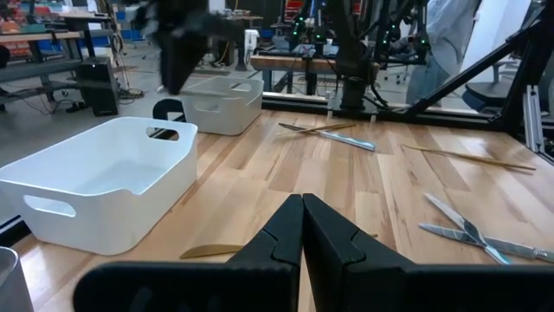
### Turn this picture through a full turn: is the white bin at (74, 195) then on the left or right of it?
left

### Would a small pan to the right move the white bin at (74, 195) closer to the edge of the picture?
yes

